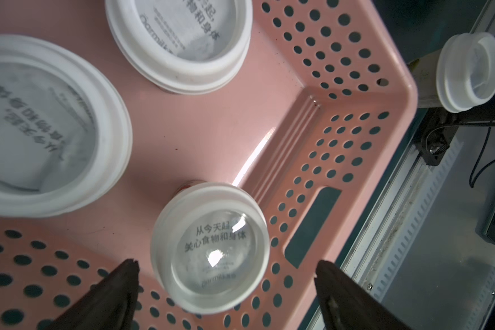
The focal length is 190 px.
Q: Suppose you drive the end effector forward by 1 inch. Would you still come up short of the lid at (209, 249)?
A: nope
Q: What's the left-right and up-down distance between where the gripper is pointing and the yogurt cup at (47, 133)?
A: left 3.1 inches, up 2.4 inches
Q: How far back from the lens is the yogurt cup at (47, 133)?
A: ~3.2 inches
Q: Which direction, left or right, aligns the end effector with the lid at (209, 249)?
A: left
